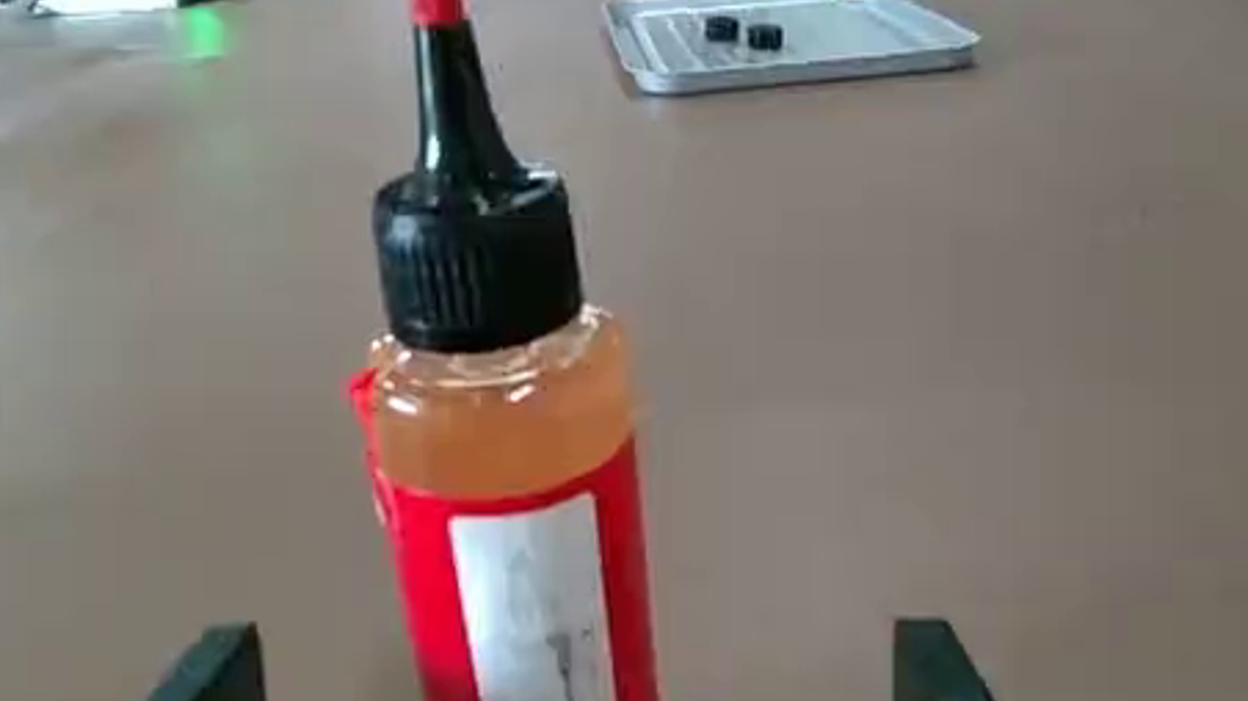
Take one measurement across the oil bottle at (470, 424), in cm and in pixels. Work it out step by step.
Actual size: about 3.1 cm
Opposite edges: (369, 435), (630, 409)
Size in pixels = sqrt((630 - 369)^2 + (435 - 409)^2) = 262 px
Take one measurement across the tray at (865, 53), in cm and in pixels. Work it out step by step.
Actual size: about 19.9 cm
Opposite edges: (617, 49), (950, 21)
Size in pixels = sqrt((950 - 617)^2 + (49 - 21)^2) = 334 px
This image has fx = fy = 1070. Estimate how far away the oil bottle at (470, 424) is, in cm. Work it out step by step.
Depth = focal length * actual size / size in pixels = 1070 * 3.1 / 262 = 12.7 cm
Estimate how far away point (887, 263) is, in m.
0.343
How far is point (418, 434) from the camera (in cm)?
12.1
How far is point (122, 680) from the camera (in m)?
0.194
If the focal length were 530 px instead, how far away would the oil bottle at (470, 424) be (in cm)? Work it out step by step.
Depth = focal length * actual size / size in pixels = 530 * 3.1 / 262 = 6.3 cm
